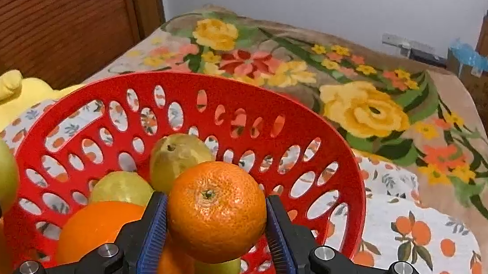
[request] Right or left: which direction should I push the yellow plush toy to close its gap with the photo's centre line?
[reply] right
[request] If the small smooth orange at (x=216, y=202) were put where the yellow plush toy is and the yellow plush toy where the small smooth orange at (x=216, y=202) is, would the yellow plush toy be moving away from the camera?
[reply] no
[request] Numbering them 1 and 2 from the right in this photo, which gets number 1, the yellow plush toy or the small smooth orange at (x=216, y=202)?
[reply] the small smooth orange
[request] Suppose a depth-based mist overlay is applied to the picture. Which of the yellow plush toy or the small smooth orange at (x=216, y=202) would be hidden less by the mist?
[reply] the small smooth orange
